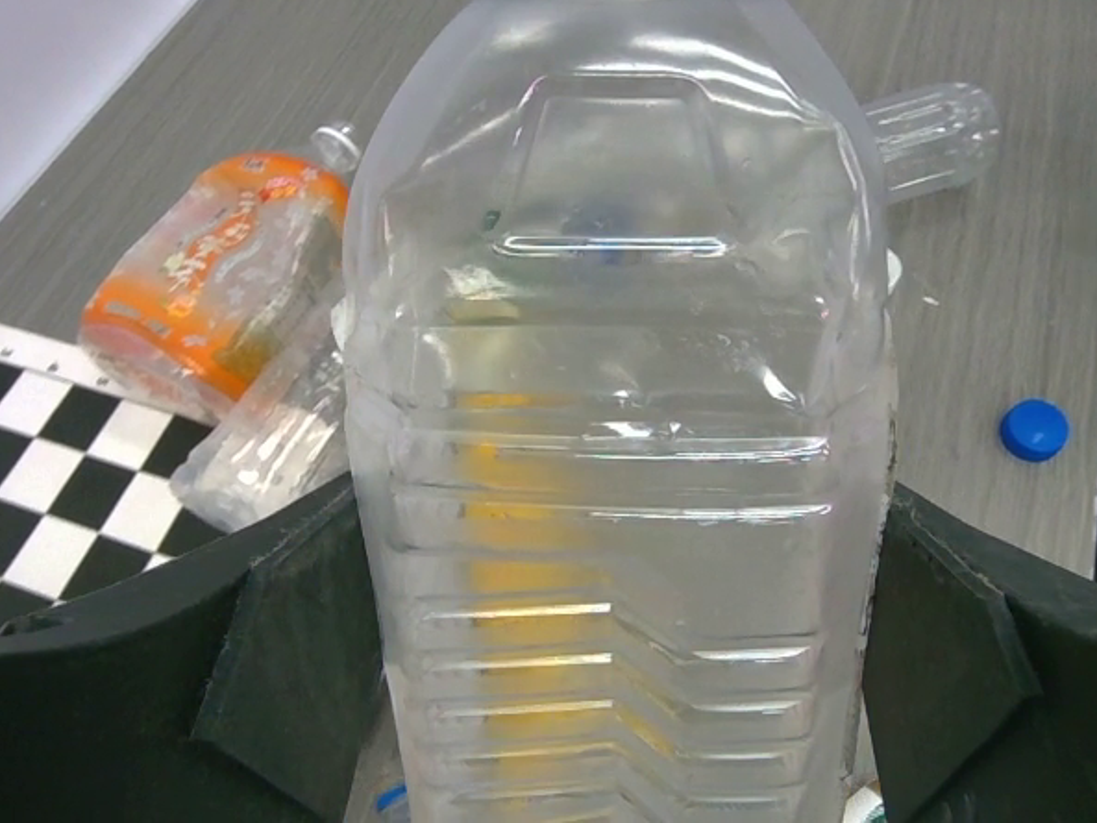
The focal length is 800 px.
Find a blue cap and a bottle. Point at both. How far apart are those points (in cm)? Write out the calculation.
Blue cap: at (1035, 426), depth ≈ 39.5 cm
Bottle: at (211, 287), depth ≈ 41.7 cm
Gap across the image ≈ 42.6 cm
Depth gap = 41.7 - 39.5 = 2.2 cm
Straight-line distance = √(gap across the image² + depth gap²) = √(42.6² + 2.2²) = 42.7 cm
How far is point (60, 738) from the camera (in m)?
0.059
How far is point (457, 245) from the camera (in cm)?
9.4
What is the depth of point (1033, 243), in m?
0.464
